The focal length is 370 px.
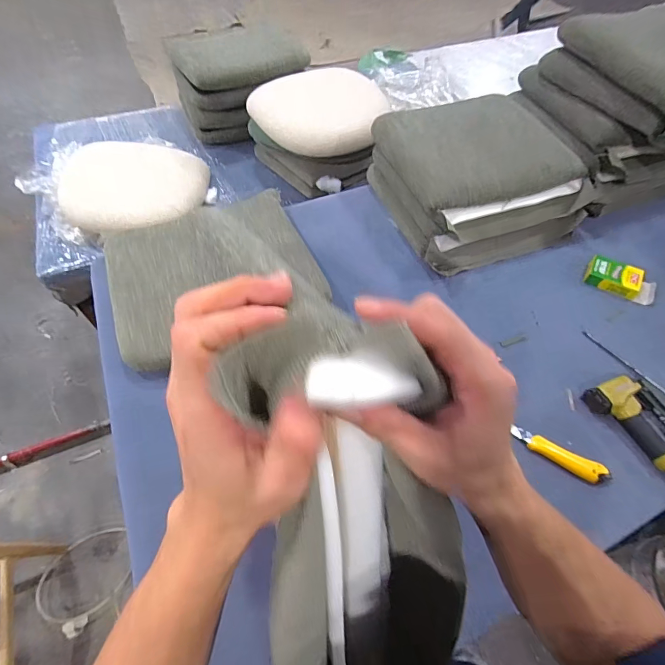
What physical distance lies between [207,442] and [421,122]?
1.057 m

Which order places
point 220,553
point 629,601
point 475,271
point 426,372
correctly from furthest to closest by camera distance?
point 475,271, point 629,601, point 220,553, point 426,372

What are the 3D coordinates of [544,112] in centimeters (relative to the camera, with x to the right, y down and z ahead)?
(61.9, -64.4, 109.3)

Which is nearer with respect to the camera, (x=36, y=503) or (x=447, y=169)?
(x=447, y=169)

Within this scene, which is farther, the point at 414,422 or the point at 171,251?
the point at 171,251

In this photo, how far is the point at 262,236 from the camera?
88.4cm

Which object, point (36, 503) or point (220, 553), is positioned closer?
point (220, 553)

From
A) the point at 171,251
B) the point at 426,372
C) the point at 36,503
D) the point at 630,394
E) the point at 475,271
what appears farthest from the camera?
the point at 36,503

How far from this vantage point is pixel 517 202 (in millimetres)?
914

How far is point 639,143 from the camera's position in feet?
3.092

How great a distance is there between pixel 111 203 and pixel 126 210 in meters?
0.043

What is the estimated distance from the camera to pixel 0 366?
1.523m

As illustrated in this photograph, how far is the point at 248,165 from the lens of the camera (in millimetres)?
1425

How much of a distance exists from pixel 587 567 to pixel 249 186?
137.2 cm

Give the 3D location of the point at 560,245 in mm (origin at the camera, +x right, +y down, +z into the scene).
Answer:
(615, -234, 1006)

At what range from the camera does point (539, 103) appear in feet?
3.650

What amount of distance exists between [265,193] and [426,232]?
1.463ft

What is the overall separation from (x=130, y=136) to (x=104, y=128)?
0.131 meters

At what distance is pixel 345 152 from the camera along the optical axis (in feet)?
3.755

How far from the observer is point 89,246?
110.9cm

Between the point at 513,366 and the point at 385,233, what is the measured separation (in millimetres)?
460

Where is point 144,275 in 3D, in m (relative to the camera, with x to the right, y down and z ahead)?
(-0.409, -0.125, 0.812)

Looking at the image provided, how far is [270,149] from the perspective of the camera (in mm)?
1321
